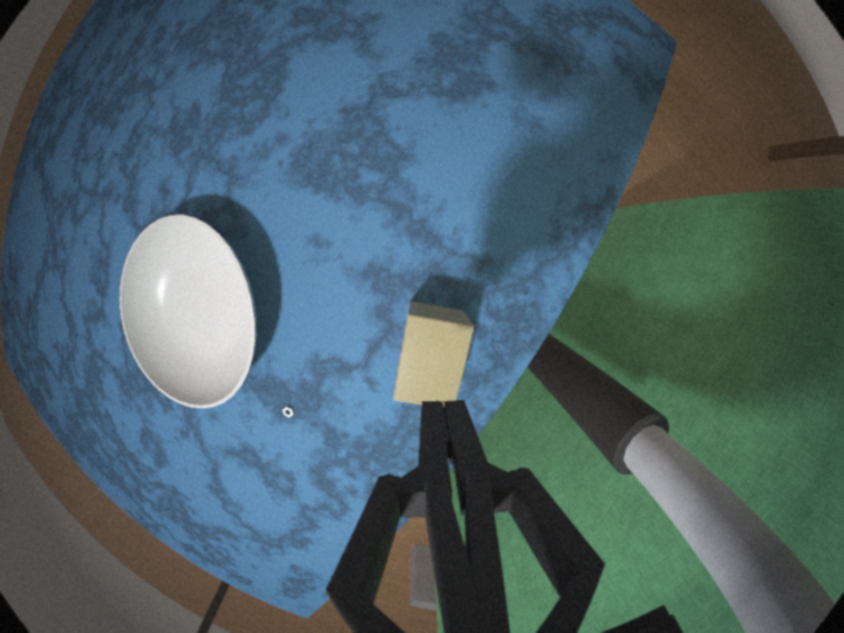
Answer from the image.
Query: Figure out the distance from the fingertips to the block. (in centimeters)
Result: About 7.3 centimetres from the block.
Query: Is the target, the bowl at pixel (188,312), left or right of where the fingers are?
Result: My answer: left.
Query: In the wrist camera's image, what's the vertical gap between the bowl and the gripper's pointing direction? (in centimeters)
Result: 2.4 centimetres up in the wrist view.
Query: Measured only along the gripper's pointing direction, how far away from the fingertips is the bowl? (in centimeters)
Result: 12.6 centimetres forward.
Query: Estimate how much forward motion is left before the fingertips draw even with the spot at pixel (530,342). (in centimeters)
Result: 13.0 centimetres along the approach axis.
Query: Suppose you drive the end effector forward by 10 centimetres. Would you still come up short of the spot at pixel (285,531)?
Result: Yes
